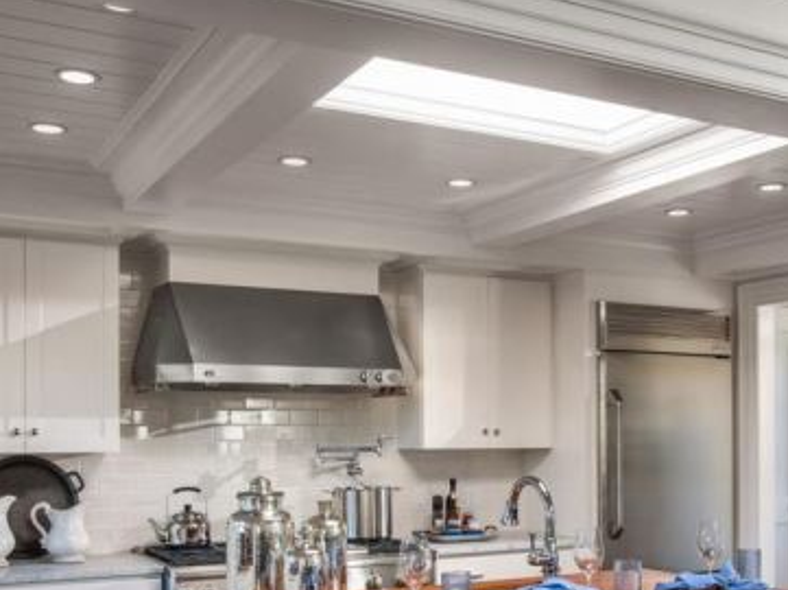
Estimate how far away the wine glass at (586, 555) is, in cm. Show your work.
Edge pixels: (585, 534), (591, 583)
Real size: about 15.1 cm
Size in the image = sqrt((591 - 585)^2 + (583 - 534)^2) = 49 px
Focal length: about 1160 px
Depth = focal length * real size / size in the image = 1160 * 15.1 / 49 = 357.5 cm
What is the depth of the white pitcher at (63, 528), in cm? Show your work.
Edge pixels: (30, 522), (85, 522)
Real size: about 22.9 cm
Size in the image = 85 - 30 = 55 px
Depth = focal length * real size / size in the image = 1160 * 22.9 / 55 = 483.0 cm
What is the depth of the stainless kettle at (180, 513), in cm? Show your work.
Edge pixels: (179, 485), (179, 548)
Real size: about 28.2 cm
Size in the image = 548 - 485 = 63 px
Depth = focal length * real size / size in the image = 1160 * 28.2 / 63 = 519.2 cm
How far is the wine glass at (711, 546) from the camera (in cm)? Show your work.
Edge pixels: (704, 521), (717, 570)
Real size: about 15.5 cm
Size in the image = sqrt((717 - 704)^2 + (570 - 521)^2) = 51 px
Depth = focal length * real size / size in the image = 1160 * 15.5 / 51 = 352.5 cm
